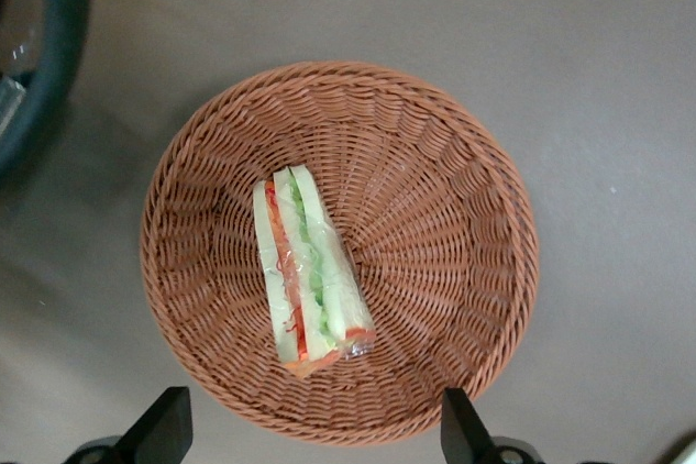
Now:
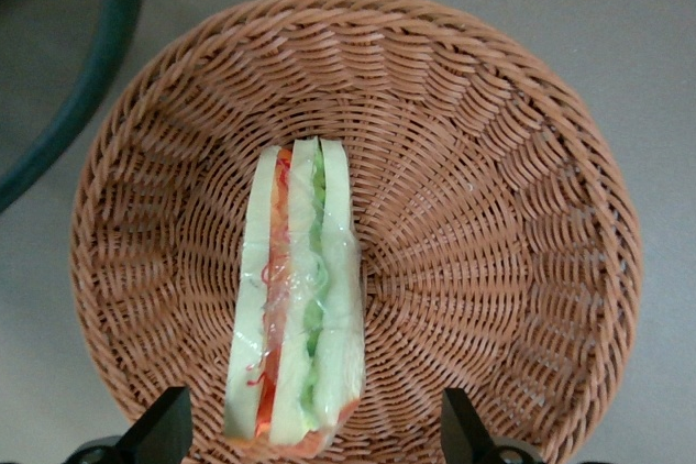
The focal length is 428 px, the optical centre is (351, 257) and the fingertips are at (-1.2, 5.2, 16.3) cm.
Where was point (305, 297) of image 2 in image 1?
[307, 271]
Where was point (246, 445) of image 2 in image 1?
[296, 365]
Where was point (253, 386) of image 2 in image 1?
[290, 332]
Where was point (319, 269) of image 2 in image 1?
[311, 252]
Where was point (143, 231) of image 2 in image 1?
[189, 267]
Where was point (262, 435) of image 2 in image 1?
[303, 359]
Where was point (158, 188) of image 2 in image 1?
[191, 234]
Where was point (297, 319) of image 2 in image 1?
[305, 285]
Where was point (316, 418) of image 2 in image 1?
[333, 338]
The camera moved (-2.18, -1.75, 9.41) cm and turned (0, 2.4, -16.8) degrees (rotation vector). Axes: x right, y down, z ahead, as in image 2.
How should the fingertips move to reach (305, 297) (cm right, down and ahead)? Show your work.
Same point in image 1: (307, 271)
Lens distortion: small
Without the rotation = (307, 271) rotated by (0, -2.4, 16.8) degrees = (287, 255)
Shift in y = 255 - 297 = -42 px
Pixels from centre = 255 - 257 = -2 px
Depth = (focal length · move down - pixels from centre · move ahead) / shift = (428 · (-1.75) - (-2) · 9.41) / (-42) = (-749 - (-18.82)) / (-42) = -730.18 / (-42) = 17.4 cm
Right of the camera = (x - centre x) · depth / focal length = (305 - 351) · 17.4 / 428 = -1.9 cm
Down from the camera = (y - centre y) · depth / focal length = (297 - 257) · 17.4 / 428 = 1.6 cm
From the fingertips = (right, down, depth) - fingertips = (-1.9, 1.6, 17.4) - (-1.2, 5.2, 16.3) = (-0.7, -3.6, 1.1) cm
Between the fingers? no
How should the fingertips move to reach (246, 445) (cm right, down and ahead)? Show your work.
Same point in image 1: (296, 365)
Lens distortion: small
Without the rotation = (296, 365) rotated by (0, -2.4, 16.8) degrees = (249, 343)
Shift in y = 343 - 445 = -102 px
Pixels from centre = 343 - 257 = 86 px
Depth = (focal length · move down - pixels from centre · move ahead) / shift = (428 · (-1.75) - 86 · 9.41) / (-102) = (-749 - 809.26) / (-102) = -1558.26 / (-102) = 15.3 cm
Right of the camera = (x - centre x) · depth / focal length = (246 - 351) · 15.3 / 428 = -3.8 cm
Down from the camera = (y - centre y) · depth / focal length = (445 - 257) · 15.3 / 428 = 6.7 cm
From the fingertips = (right, down, depth) - fingertips = (-3.8, 6.7, 15.3) - (-1.2, 5.2, 16.3) = (-2.6, 1.5, -1.0) cm
Between the fingers? maybe
